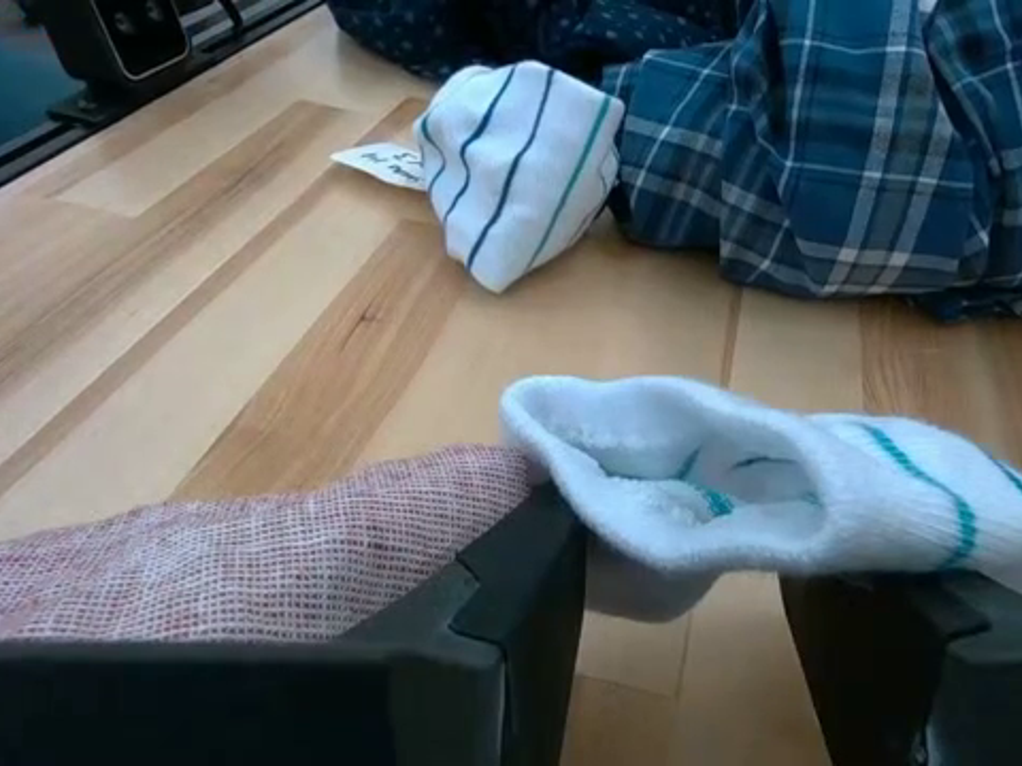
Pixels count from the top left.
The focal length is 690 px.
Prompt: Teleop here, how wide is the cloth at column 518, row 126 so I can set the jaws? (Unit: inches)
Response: about 2.8 inches

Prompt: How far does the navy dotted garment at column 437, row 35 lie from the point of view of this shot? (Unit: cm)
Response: about 35.1 centimetres

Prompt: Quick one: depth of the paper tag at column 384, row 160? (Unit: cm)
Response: about 29.1 centimetres

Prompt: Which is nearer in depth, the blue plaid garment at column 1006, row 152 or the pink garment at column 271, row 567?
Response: the pink garment

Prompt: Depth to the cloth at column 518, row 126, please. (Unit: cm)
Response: about 23.7 centimetres

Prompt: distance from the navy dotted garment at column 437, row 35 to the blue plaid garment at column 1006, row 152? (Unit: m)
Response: about 0.273 metres

